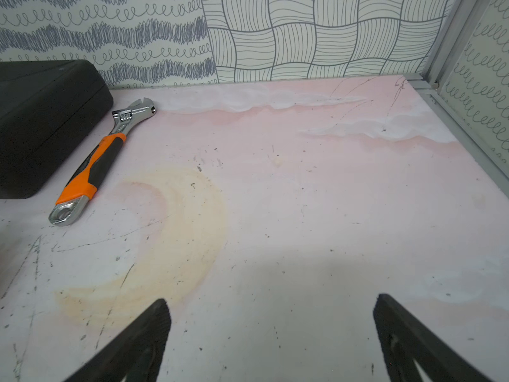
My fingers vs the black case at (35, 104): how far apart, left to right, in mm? left by 254 millimetres
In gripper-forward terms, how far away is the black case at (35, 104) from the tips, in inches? about 7.0 inches
